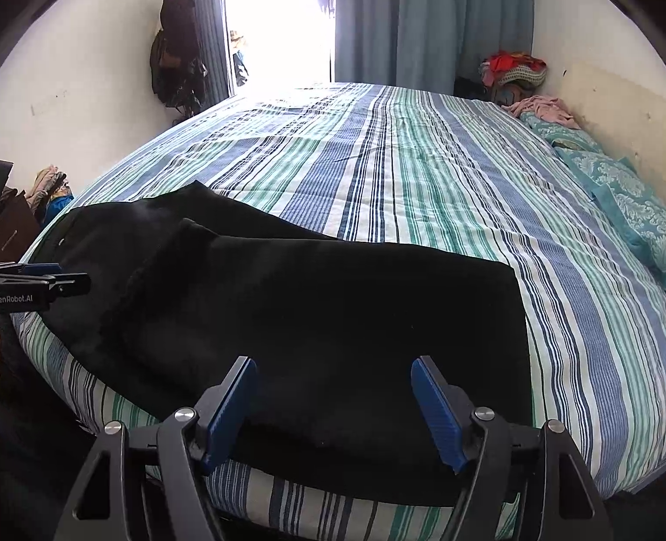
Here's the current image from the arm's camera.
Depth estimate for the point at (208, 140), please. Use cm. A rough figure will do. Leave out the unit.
56

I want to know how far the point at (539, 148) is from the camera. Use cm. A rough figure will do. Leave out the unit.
64

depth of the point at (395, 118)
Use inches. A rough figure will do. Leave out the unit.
27

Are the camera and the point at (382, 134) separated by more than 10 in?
yes

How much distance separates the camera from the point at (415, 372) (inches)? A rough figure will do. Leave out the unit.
4

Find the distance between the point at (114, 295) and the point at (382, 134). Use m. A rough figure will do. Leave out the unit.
0.60

